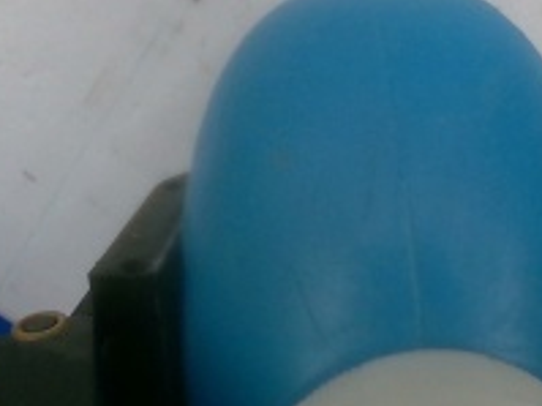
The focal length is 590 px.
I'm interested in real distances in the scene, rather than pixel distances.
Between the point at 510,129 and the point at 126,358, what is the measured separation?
2.25 inches

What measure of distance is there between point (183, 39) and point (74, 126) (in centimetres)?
5.3

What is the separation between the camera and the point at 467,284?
0.066 meters

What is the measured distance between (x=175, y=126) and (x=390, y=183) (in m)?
0.165

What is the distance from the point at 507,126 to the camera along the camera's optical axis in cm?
7.4

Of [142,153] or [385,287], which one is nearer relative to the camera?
[385,287]

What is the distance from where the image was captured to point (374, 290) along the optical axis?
67 mm

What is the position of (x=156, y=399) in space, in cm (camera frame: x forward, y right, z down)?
(7.8, -1.4, 2.5)

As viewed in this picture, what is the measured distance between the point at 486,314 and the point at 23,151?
0.682ft

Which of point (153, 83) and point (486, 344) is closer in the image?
point (486, 344)

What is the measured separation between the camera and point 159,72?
0.220 meters

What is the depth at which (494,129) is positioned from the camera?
0.074m

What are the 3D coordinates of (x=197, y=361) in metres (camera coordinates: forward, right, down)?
(0.078, -0.009, 0.020)

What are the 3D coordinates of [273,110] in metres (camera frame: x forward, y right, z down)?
(0.080, 0.001, -0.012)

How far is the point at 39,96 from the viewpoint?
0.744ft

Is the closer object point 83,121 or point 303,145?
point 303,145

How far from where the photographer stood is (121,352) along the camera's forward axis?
0.076m

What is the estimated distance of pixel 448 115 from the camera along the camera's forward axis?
7.4cm

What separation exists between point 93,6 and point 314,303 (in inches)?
7.15

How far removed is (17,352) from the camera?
68mm
